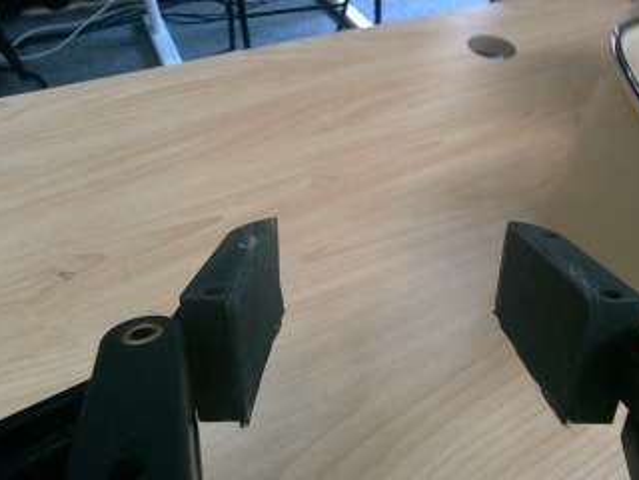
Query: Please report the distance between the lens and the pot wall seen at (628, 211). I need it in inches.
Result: 6.4 in.
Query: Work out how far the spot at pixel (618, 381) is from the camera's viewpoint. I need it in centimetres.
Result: 7.1 cm.
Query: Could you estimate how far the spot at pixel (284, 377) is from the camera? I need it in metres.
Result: 0.220 m.
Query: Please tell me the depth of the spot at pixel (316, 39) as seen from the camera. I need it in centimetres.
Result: 43.2 cm.
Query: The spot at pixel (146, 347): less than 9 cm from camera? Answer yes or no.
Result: Yes.
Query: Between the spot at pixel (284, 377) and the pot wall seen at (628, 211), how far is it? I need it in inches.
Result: 6.7 in.
